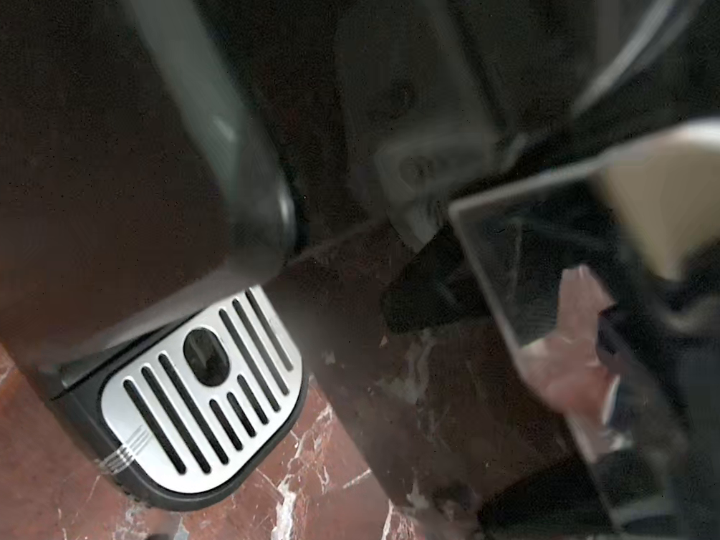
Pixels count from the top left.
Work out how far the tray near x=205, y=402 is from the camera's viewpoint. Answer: about 8.6 inches
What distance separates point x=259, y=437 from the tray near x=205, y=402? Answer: about 1.4 inches
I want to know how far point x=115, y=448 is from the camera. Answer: about 7.6 inches
